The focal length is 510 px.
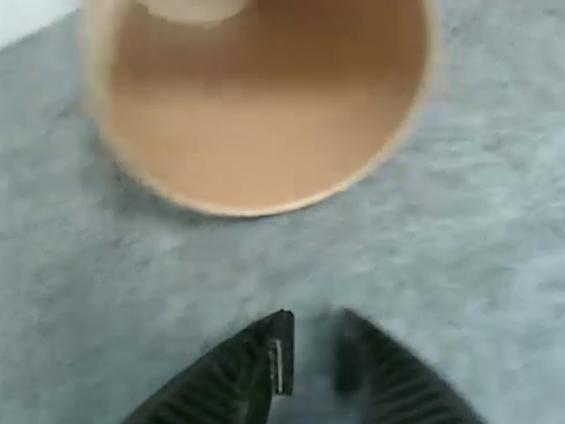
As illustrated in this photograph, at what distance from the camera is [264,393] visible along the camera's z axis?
108 mm

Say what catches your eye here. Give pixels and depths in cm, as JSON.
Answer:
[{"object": "paper cups", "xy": [255, 78], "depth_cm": 16.1}]

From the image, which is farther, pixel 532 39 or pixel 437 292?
pixel 532 39

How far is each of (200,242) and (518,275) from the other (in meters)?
0.086

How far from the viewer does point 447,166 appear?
0.140 metres

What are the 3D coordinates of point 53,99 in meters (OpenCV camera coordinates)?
(-0.082, -0.041, 0.196)

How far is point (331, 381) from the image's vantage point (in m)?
0.122

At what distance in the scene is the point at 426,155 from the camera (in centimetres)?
14.4

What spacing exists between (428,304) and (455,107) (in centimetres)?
6.0

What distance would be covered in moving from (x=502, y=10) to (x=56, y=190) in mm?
153

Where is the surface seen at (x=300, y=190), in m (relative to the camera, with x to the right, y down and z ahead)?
(0.005, -0.006, 0.143)

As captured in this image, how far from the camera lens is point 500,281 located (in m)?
0.122

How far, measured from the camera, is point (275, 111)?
15.5cm

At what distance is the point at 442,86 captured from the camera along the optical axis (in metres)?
0.153

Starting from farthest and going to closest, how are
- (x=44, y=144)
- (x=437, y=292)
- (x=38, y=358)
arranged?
(x=44, y=144), (x=38, y=358), (x=437, y=292)

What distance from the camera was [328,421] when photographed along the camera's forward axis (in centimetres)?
11.9

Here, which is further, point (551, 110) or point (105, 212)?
point (105, 212)

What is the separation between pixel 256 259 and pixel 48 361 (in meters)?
0.063
